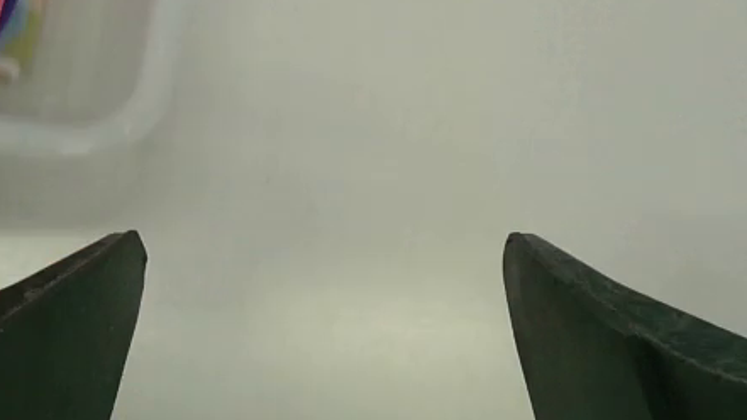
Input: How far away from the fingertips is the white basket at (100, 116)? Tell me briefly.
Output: 140 mm from the fingertips.
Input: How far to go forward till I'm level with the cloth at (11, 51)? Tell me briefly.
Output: 159 mm or so.
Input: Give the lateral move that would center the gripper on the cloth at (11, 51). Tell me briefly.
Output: Around 152 mm left.
